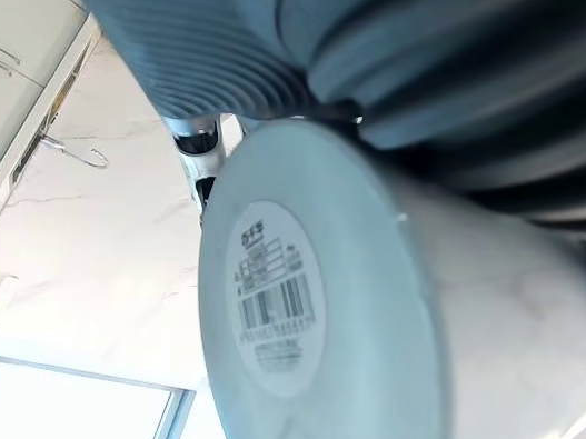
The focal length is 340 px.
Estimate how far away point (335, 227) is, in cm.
6.6
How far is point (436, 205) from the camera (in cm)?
5.9
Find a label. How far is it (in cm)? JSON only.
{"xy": [275, 291], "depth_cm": 7.9}
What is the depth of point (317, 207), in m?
0.069
